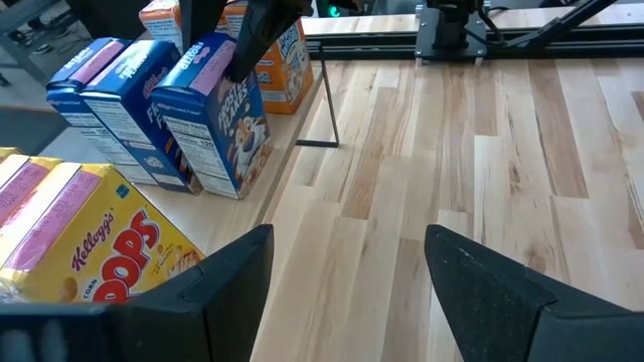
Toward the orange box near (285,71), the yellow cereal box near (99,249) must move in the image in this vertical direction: up.
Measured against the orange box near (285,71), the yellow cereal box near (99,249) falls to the left in the image.
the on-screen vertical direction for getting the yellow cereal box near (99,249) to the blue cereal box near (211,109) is up
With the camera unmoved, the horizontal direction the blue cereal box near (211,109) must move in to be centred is right.
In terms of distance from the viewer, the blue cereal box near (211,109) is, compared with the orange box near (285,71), closer.
